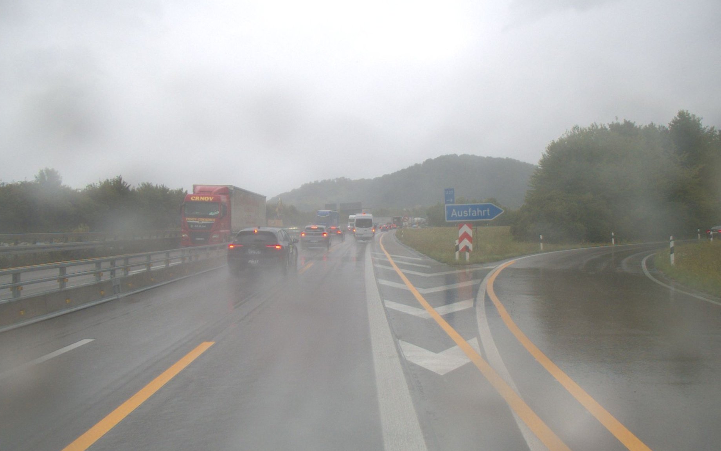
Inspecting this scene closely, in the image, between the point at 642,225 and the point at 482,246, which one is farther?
the point at 642,225

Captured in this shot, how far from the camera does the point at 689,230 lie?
2795 inches

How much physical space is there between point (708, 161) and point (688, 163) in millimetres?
2252

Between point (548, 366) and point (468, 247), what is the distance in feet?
67.7

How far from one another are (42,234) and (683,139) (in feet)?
265

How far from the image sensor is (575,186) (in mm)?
62772

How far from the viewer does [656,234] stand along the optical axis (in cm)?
6719

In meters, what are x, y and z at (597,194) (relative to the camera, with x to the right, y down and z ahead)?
(24.29, -3.00, 64.37)

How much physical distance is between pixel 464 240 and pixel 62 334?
65.9ft

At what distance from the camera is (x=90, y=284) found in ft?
40.9

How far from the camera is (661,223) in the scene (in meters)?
67.3

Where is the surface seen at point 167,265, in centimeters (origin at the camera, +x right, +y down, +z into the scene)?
(-515, 101, 1696)

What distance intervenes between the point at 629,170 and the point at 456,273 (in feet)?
146

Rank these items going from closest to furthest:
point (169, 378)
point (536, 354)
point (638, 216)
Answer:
point (169, 378)
point (536, 354)
point (638, 216)

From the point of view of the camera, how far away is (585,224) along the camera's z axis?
2318 inches

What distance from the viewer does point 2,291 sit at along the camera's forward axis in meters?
8.91

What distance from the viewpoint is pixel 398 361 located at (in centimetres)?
719

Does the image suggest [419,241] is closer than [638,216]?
Yes

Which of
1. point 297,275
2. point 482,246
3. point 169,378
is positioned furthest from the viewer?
point 482,246

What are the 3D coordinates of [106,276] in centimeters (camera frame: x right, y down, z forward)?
(-502, 97, 1259)

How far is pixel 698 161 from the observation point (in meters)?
75.6

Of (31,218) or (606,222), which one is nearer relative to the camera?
(31,218)

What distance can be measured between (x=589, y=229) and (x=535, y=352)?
180 feet
